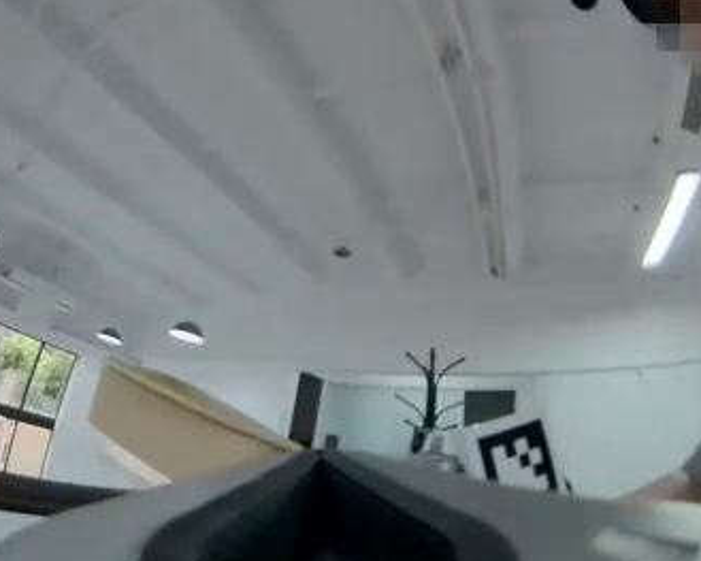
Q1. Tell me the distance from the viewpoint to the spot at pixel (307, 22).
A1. 198 centimetres

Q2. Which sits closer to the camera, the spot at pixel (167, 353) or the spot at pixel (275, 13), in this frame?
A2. the spot at pixel (275, 13)

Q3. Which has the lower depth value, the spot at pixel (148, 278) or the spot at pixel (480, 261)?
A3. the spot at pixel (480, 261)

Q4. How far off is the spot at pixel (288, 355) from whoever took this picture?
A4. 493 centimetres

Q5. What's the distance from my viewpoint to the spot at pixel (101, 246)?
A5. 432 centimetres

